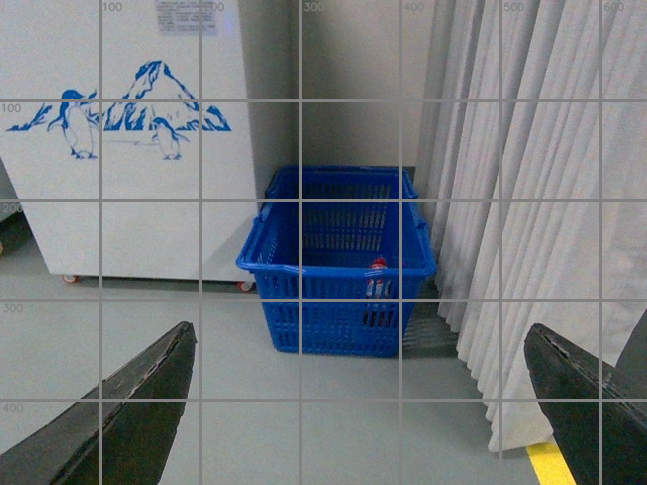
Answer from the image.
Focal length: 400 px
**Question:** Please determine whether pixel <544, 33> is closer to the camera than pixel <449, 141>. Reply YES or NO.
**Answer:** YES

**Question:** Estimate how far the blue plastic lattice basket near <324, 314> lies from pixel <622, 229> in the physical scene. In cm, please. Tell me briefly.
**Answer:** Around 48 centimetres, point to point.

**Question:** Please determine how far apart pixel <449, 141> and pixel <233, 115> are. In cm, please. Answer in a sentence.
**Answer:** It's about 41 centimetres.

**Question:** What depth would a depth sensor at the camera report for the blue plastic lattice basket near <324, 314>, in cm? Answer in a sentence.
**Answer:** I'd estimate 75 centimetres.

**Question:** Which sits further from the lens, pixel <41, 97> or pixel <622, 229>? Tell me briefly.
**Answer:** Pixel <41, 97>.

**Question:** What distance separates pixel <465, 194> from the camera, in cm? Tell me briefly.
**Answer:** Maybe 72 centimetres.

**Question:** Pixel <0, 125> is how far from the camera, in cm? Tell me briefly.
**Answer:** 73 centimetres from the camera.

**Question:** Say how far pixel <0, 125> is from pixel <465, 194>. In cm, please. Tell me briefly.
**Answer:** Just about 86 centimetres.

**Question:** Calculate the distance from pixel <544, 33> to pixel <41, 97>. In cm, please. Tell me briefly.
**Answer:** 78 centimetres

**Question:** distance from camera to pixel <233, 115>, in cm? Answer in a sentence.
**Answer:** It's 71 centimetres away.

